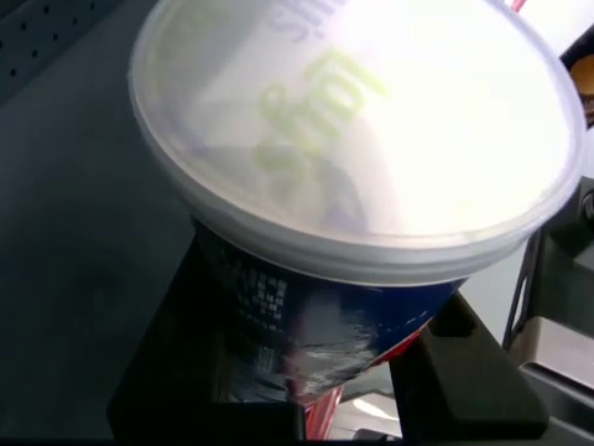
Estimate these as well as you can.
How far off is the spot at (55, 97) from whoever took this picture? 32.8 cm.
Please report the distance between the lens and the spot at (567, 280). Depth: 44.7 cm.
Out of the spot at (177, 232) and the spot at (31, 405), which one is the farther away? The spot at (177, 232), by depth.
